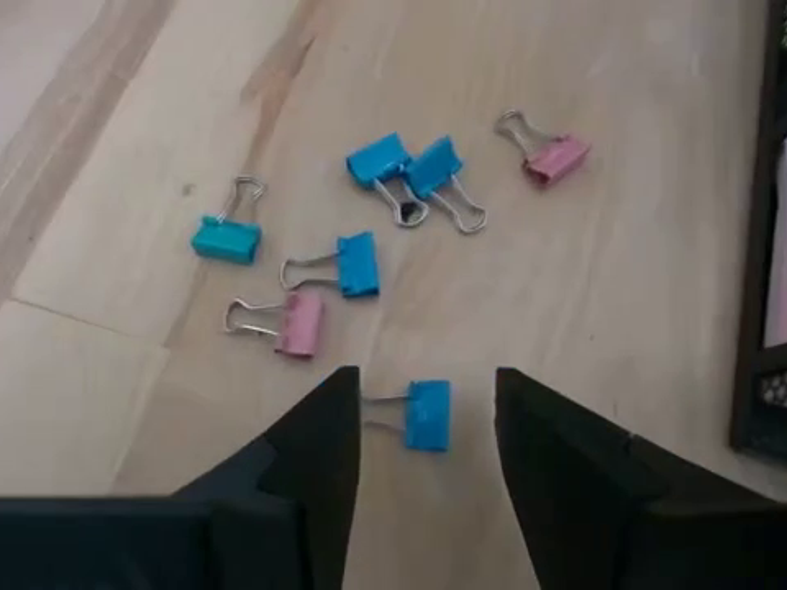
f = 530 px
closest to claw, the small blue binder clip near (227, 240) or the small pink binder clip near (302, 305) ... The small pink binder clip.
